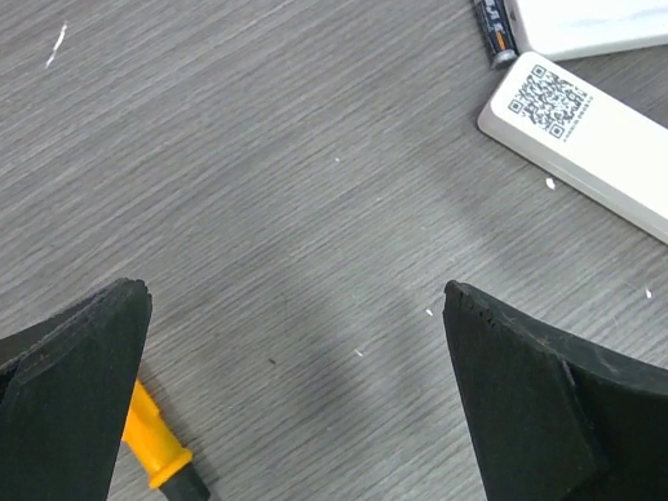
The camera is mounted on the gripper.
In this photo, does point <654, 216> lie less than 110 mm from the point the shot was taken from? True or false? -> False
I'd like the distance from the camera to point <629, 31>. (in mm) -> Roughly 224 mm
How much is the distance from point <17, 224> to point <629, 31> (mm)? -> Roughly 283 mm
How far apart are point <390, 122> and point <47, 460> in real space, point to point (mm)? -> Roughly 188 mm
Determine whether point <47, 460> is positioned farther from the camera than point <390, 122>. True or false? -> False
Please compute the straight-line distance between point <654, 216> and point <628, 173>. (in mm) -> Roughly 20 mm
What's the distance to point <628, 173> from the camera position (mm)? -> Roughly 209 mm
From this vantage point, how far off is point <17, 224> (mm)? -> Roughly 216 mm
